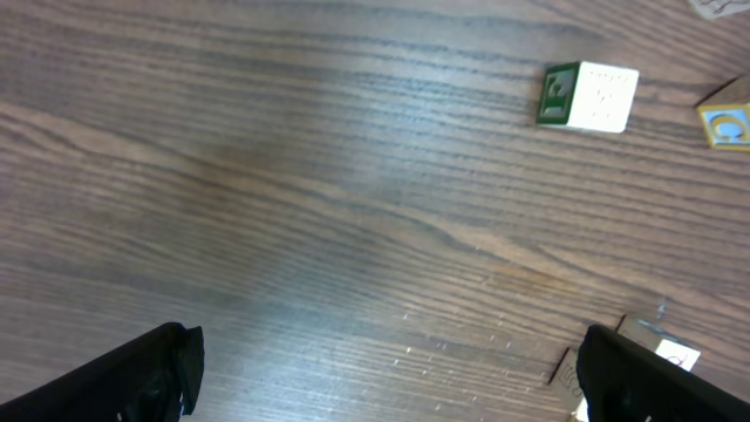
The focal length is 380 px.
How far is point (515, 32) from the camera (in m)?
0.20
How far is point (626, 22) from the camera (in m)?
0.20
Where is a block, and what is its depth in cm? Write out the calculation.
Location: (590, 88)
Edge pixels: (582, 128), (593, 63)
Apparent span = √((593 − 582)² + (128 − 63)²) = 66 px
True span ≈ 3.0 cm
Depth = focal length × true span / apparent span = 380 × 3.0 / 66 = 17.3 cm
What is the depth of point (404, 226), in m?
0.21
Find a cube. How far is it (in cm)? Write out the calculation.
Location: (724, 109)
Edge pixels: (723, 88), (723, 149)
Apparent span = 149 − 88 = 61 px
True span ≈ 3.4 cm
Depth = focal length × true span / apparent span = 380 × 3.4 / 61 = 21.2 cm
